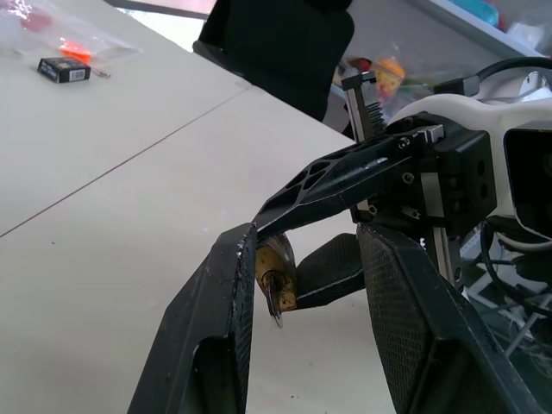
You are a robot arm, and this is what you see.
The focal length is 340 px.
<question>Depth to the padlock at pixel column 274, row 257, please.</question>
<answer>0.105 m</answer>
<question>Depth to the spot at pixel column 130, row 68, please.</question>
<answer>0.482 m</answer>
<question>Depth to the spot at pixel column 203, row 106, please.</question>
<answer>0.498 m</answer>
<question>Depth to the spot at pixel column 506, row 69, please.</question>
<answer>0.182 m</answer>
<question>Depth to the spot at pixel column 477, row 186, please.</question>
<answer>0.123 m</answer>
